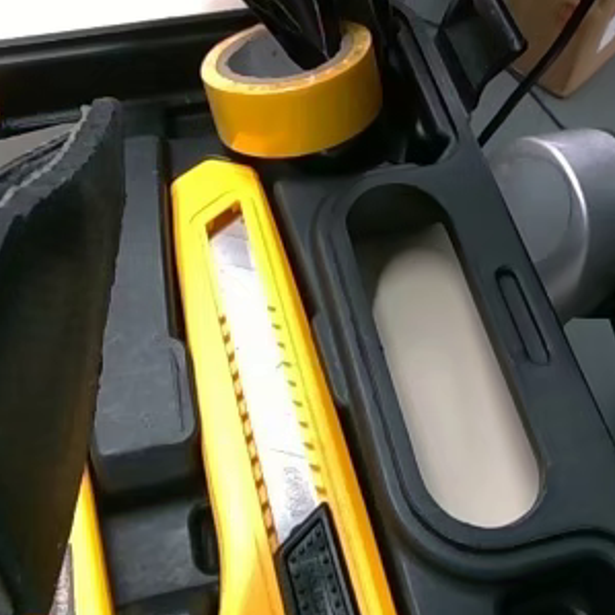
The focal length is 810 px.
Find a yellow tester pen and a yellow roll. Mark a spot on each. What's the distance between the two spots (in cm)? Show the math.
Yellow tester pen: at (301, 562), depth ≈ 16.2 cm
Yellow roll: at (278, 110), depth ≈ 22.4 cm
Gap across the image ≈ 9.9 cm
Depth gap = 22.4 − 16.2 = 6.2 cm
Straight-line distance = √(gap across the image² + depth gap²) = √(9.9² + 6.2²) = 11.7 cm
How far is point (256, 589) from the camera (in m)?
0.159
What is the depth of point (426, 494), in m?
0.173
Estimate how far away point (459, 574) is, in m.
0.163
